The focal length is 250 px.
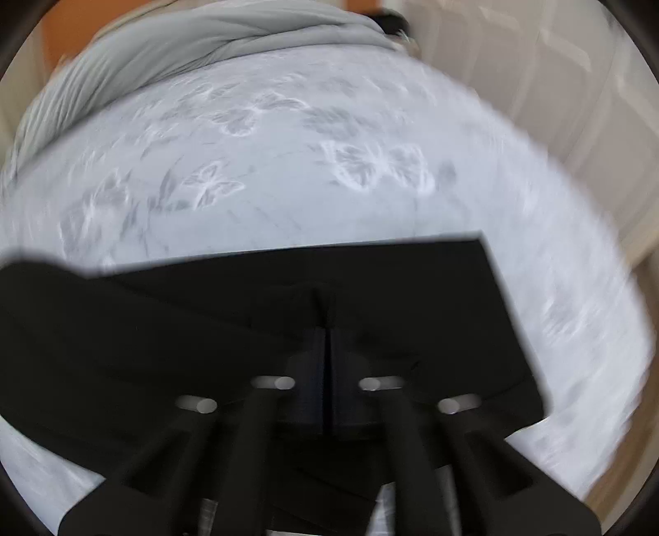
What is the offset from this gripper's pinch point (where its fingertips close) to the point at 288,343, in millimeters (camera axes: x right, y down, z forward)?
(-24, 6, 10)

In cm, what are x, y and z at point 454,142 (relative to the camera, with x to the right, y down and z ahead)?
(16.2, -16.1, 26.7)

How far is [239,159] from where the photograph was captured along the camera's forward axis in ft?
0.761

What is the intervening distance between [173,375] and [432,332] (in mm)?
161

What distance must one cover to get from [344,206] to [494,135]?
326 mm

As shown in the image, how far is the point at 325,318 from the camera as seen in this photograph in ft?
0.483

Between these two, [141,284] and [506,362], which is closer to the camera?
[506,362]

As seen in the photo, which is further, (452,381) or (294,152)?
(294,152)

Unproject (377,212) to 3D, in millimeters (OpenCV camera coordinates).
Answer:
(39, -44, 193)

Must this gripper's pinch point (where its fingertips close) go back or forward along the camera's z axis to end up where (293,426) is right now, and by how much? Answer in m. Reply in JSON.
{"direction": "back", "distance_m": 0.069}

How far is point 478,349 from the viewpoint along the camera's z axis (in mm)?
139

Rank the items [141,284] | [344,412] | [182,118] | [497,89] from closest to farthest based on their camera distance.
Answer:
[344,412], [141,284], [182,118], [497,89]

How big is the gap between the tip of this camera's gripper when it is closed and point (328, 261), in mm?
58

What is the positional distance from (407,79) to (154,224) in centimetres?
54.0

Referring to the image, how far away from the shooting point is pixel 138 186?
21.6cm

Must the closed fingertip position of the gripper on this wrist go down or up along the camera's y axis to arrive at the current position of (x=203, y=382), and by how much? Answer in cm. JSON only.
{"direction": "down", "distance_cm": 2.9}

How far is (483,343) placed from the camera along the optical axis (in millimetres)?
141

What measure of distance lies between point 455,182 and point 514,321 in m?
0.145

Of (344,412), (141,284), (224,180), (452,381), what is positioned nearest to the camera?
(344,412)

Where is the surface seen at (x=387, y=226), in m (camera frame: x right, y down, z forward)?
(0.045, -0.032, 0.186)

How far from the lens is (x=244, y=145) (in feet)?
0.808

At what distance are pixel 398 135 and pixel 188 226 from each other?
246 mm

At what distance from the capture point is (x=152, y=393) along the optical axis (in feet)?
0.379

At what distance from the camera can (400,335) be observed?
0.143m

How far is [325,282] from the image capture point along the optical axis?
160 mm

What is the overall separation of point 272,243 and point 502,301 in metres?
0.177

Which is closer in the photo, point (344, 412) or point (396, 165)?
point (344, 412)
